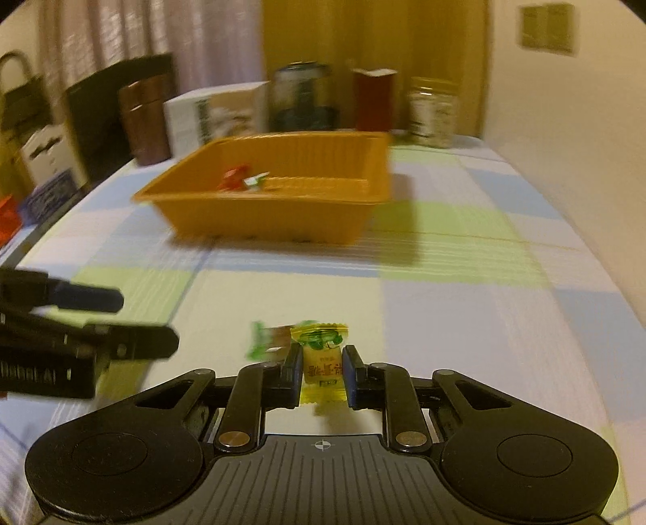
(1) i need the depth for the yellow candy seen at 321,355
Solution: about 13.8 centimeters
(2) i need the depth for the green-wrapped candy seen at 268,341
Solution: about 19.5 centimeters
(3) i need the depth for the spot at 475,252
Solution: about 28.1 centimeters
